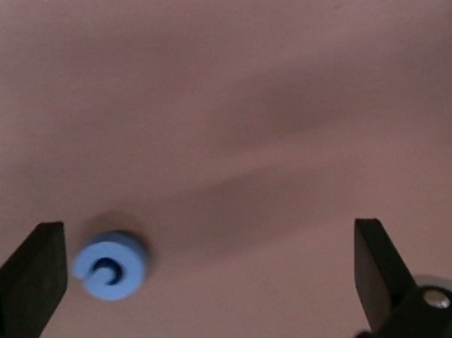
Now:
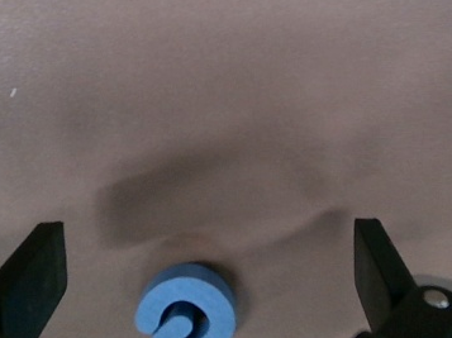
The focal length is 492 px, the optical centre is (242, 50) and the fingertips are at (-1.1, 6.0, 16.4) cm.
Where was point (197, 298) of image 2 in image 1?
[117, 256]
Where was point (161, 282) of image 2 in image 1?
[92, 244]
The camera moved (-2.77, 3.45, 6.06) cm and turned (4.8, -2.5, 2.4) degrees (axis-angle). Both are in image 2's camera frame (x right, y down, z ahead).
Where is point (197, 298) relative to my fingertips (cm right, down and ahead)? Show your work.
In image 1: (117, 256)
Lens distortion: small
With the camera's turn undone = (117, 256) rotated by (-4.8, 2.5, -2.4) degrees = (145, 309)
Disparity in x = 145 - 197 = -52 px
Pixels from centre = 145 - 242 = -97 px
Depth = (focal length * move right - pixels from centre * move ahead) / disparity = (492 * (-2.77) - (-97) * 6.06) / (-52) = (-1362.84 - (-587.82)) / (-52) = -775.02 / (-52) = 14.9 cm
Right of the camera = (x - centre x) * depth / focal length = (197 - 242) * 14.9 / 492 = -1.4 cm
Down from the camera = (y - centre y) * depth / focal length = (298 - 50) * 14.9 / 492 = 7.5 cm
Offset = (right, down, depth) - fingertips = (-1.4, 7.5, 14.9) - (-1.1, 6.0, 16.4) = (-0.3, 1.5, -1.5) cm
Between the fingers? maybe
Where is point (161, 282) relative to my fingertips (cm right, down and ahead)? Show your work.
In image 1: (92, 244)
Lens distortion: small
With the camera's turn undone = (92, 244) rotated by (-4.8, 2.5, -2.4) degrees = (119, 297)
Disparity in x = 119 - 161 = -42 px
Pixels from centre = 119 - 242 = -123 px
Depth = (focal length * move right - pixels from centre * move ahead) / disparity = (492 * (-2.77) - (-123) * 6.06) / (-42) = (-1362.84 - (-745.38)) / (-42) = -617.46 / (-42) = 14.7 cm
Right of the camera = (x - centre x) * depth / focal length = (161 - 242) * 14.7 / 492 = -2.4 cm
Down from the camera = (y - centre y) * depth / focal length = (282 - 50) * 14.7 / 492 = 6.9 cm
Offset = (right, down, depth) - fingertips = (-2.4, 6.9, 14.7) - (-1.1, 6.0, 16.4) = (-1.3, 0.9, -1.7) cm
Between the fingers? yes
